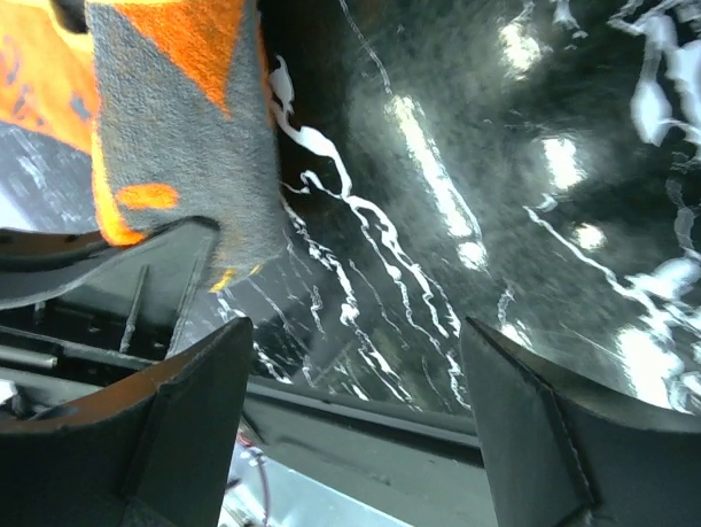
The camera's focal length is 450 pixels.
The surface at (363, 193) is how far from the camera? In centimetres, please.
20.0 cm
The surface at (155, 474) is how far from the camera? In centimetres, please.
7.9 cm
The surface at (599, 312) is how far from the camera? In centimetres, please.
15.8 cm
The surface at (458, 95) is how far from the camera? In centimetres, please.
14.5 cm
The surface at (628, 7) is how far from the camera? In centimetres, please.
10.5 cm
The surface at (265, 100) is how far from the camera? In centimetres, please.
17.3 cm
